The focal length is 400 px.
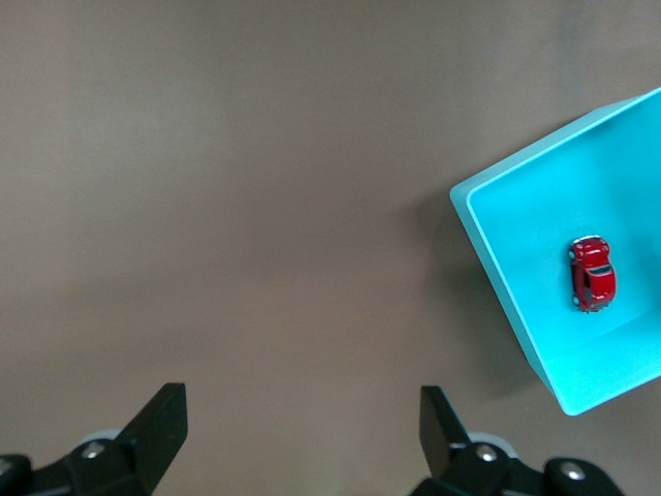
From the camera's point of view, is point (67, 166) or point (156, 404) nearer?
point (156, 404)

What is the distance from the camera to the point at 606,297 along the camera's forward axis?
1.726ft

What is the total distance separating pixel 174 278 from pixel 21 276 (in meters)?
0.209

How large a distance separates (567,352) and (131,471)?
62.7 cm

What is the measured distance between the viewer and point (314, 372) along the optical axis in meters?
0.585

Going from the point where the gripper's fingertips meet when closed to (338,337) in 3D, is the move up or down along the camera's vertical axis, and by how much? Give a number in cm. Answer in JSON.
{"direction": "down", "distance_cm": 6.6}

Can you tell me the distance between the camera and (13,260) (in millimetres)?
536

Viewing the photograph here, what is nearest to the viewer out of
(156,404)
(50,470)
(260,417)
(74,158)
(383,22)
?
(50,470)

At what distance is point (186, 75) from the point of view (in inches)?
19.06

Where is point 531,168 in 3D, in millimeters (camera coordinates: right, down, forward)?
(260, -106, 520)

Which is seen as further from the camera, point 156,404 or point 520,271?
point 520,271

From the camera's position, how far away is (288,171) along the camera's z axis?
0.514m

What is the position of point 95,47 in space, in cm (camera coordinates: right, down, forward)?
(-28.5, -24.3, 47.4)

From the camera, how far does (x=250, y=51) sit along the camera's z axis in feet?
1.571

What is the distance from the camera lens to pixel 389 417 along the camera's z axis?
23.91 inches

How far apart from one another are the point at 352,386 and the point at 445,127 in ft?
1.267

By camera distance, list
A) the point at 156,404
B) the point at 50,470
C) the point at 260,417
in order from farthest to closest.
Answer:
1. the point at 260,417
2. the point at 156,404
3. the point at 50,470

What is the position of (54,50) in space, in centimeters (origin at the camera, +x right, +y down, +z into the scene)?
(-33.4, -23.9, 47.4)

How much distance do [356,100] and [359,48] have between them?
0.199 ft

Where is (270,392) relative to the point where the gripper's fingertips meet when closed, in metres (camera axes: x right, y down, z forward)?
(-0.083, 0.152, 0.428)

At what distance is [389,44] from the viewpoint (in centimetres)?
48.0

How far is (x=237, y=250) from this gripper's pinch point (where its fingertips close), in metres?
0.397

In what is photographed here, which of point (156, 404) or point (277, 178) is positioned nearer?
point (156, 404)

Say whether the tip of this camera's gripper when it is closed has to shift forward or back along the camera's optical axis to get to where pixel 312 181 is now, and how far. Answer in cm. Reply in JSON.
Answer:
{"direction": "forward", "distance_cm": 35.4}

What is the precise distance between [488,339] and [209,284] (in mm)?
405

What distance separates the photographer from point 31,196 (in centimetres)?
51.6

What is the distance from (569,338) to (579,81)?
35.3cm
